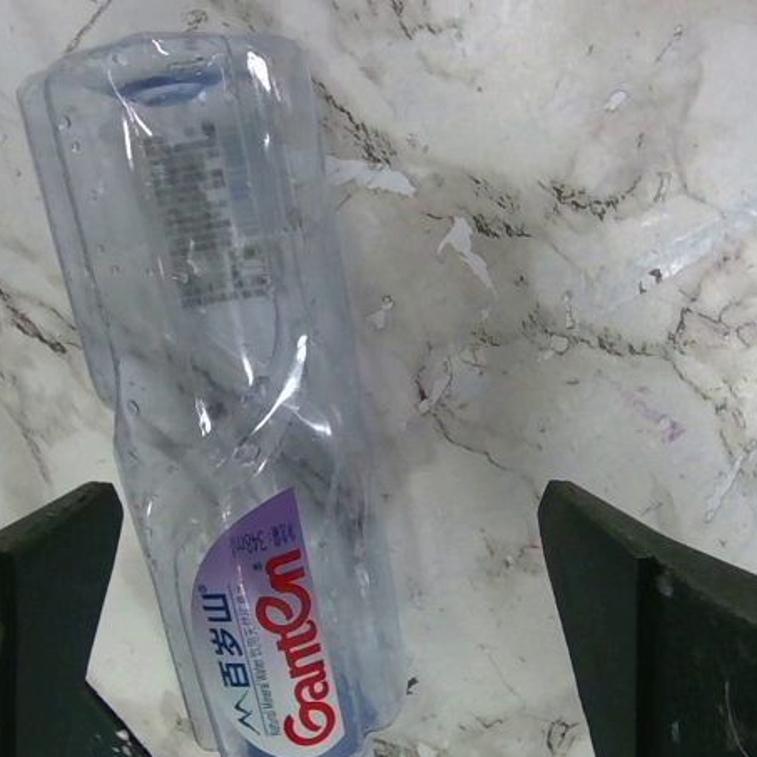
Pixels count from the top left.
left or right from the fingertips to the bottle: left
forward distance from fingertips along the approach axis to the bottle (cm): 5.6
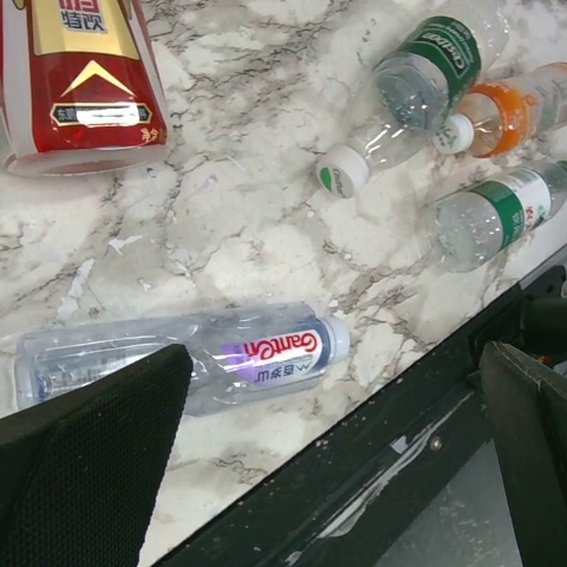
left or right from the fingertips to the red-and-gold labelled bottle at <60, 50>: left
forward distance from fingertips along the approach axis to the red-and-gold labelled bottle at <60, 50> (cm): 11.7
